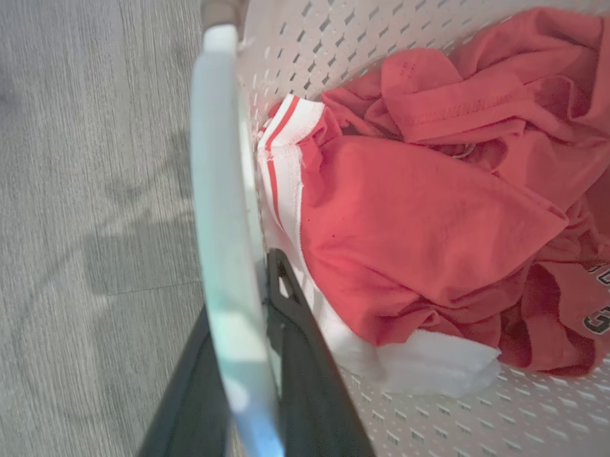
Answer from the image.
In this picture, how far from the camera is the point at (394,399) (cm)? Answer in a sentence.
The distance between the lens and the point at (394,399) is 18.8 cm.

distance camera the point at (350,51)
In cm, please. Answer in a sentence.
In camera coordinates, the point at (350,51) has a depth of 15.9 cm.

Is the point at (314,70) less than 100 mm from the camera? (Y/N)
N

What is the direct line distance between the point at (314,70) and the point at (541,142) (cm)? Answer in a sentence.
As the crow flies, the point at (314,70) to the point at (541,142) is 13.1 cm.

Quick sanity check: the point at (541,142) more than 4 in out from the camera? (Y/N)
Y

